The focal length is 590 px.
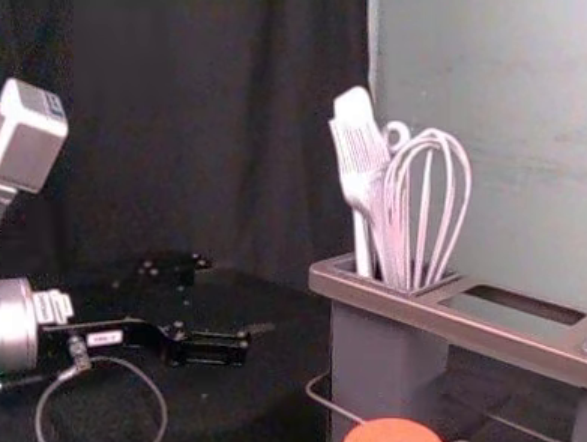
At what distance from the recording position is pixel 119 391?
513mm

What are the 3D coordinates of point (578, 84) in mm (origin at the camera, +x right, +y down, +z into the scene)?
(364, -175, 735)

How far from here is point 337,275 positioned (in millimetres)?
332

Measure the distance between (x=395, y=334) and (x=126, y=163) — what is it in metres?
0.627

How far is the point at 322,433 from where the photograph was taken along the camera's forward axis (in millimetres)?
448

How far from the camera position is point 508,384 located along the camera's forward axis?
1.722 feet

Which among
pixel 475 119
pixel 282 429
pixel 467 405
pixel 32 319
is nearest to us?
pixel 32 319

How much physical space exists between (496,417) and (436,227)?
1.567ft

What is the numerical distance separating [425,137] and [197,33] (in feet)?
2.022

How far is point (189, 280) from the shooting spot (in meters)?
0.465

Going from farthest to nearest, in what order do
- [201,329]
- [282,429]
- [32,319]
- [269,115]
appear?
[269,115] > [282,429] > [201,329] > [32,319]

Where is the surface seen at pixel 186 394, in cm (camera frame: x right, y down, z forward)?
(-9.1, 15.0, 51.0)

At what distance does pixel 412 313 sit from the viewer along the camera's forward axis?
29.1 cm

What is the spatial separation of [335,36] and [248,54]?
0.445 feet

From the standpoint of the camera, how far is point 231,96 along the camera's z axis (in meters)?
0.885

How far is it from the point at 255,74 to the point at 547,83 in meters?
0.408

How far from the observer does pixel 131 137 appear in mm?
849

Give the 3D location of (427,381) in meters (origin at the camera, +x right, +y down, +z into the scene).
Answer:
(0.076, 0.091, 0.326)

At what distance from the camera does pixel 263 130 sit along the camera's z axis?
91.8 centimetres

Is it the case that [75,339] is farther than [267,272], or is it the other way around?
[267,272]

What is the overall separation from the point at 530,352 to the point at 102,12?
2.359 feet

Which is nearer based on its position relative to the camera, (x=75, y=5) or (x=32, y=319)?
(x=32, y=319)

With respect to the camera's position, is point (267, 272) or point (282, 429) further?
point (267, 272)
